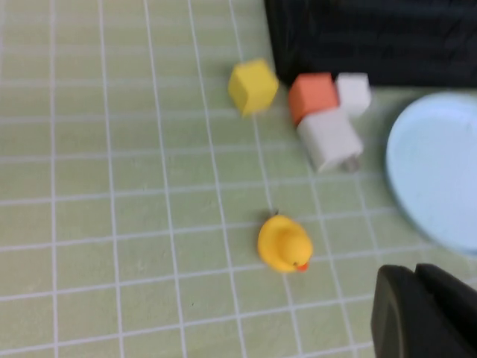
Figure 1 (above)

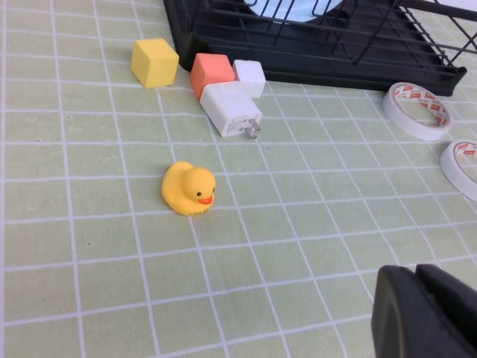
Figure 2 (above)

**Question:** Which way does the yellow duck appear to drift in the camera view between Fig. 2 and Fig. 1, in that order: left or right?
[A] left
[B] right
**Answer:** [B]

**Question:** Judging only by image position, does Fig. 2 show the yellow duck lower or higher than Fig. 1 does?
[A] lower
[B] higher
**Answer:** [B]

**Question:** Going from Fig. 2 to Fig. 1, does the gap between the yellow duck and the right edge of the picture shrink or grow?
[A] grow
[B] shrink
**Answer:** [B]

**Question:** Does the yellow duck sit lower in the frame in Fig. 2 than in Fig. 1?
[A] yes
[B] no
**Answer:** [B]

